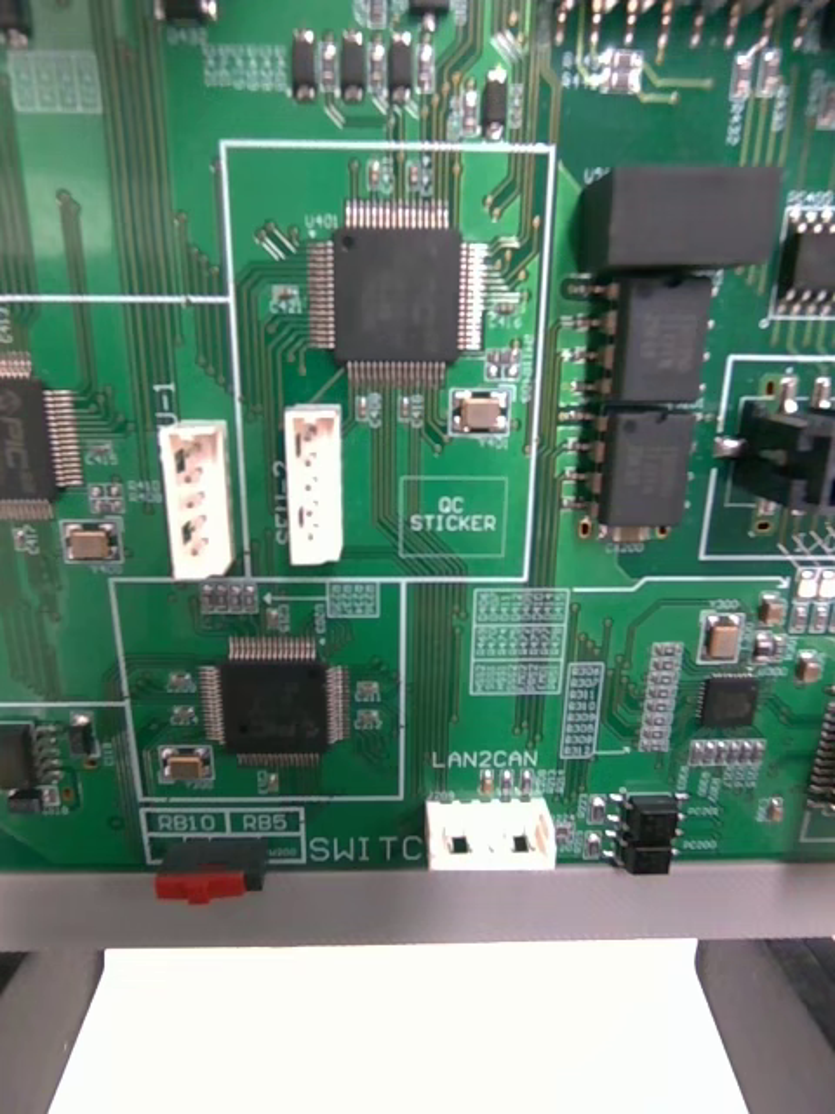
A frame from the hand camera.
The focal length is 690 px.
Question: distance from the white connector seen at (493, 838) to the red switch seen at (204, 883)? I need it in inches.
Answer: ~1.1 in

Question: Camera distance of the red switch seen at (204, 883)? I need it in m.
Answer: ~0.064 m

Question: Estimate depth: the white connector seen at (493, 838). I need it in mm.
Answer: ~67 mm

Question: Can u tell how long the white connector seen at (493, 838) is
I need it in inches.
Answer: ~0.5 in

